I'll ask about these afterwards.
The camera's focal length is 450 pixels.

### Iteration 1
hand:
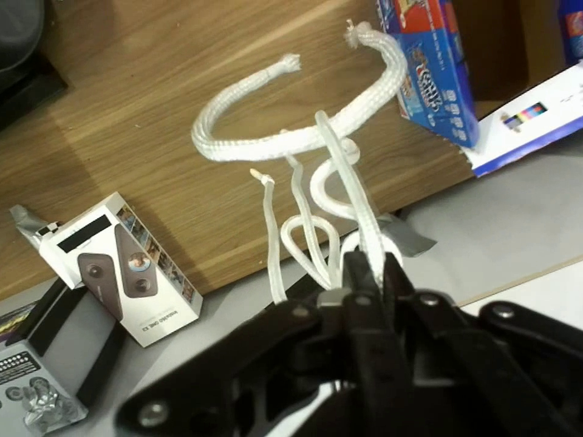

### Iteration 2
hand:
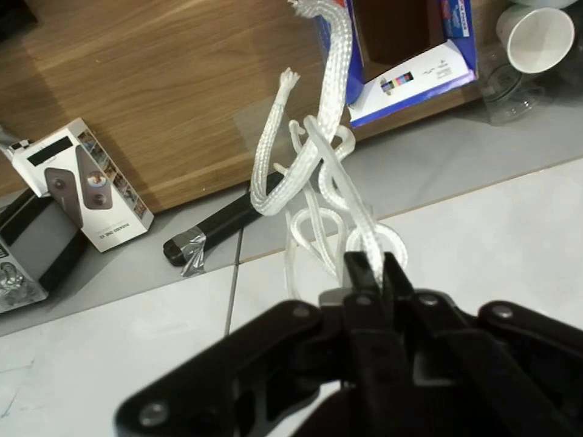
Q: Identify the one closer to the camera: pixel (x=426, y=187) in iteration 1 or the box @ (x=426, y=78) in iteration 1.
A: Of pixel (x=426, y=187) in iteration 1 and the box @ (x=426, y=78) in iteration 1, nearest the camera position is the box @ (x=426, y=78) in iteration 1.
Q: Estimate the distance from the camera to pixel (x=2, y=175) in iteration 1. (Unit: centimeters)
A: The image puts pixel (x=2, y=175) in iteration 1 at a depth of 67.4 centimetres.

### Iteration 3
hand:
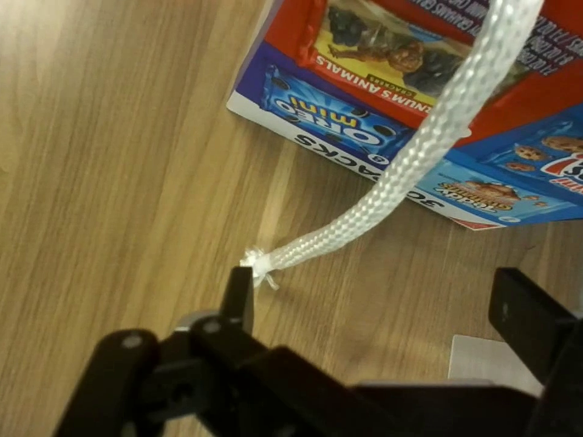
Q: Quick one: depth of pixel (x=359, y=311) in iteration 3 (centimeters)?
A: Relative to the camera, pixel (x=359, y=311) in iteration 3 sits at a depth of 36.0 centimetres.
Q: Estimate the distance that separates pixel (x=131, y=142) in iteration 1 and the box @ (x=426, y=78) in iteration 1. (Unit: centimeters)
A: As the crow flies, pixel (x=131, y=142) in iteration 1 to the box @ (x=426, y=78) in iteration 1 is 42.8 centimetres.

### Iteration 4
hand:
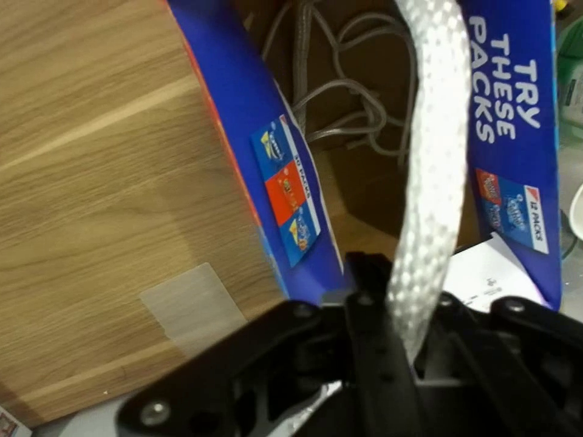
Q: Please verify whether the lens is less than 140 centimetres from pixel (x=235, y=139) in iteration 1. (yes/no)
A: Yes.
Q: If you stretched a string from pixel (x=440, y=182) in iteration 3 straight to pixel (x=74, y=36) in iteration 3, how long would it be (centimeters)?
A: A straight line from pixel (x=440, y=182) in iteration 3 to pixel (x=74, y=36) in iteration 3 would be 26.6 centimetres long.
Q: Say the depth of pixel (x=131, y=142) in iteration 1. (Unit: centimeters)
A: The camera's distance to pixel (x=131, y=142) in iteration 1 comes out to 66.4 centimetres.
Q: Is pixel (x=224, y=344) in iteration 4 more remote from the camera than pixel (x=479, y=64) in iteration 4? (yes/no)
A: No.
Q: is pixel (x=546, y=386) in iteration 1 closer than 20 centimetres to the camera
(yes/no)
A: Yes.
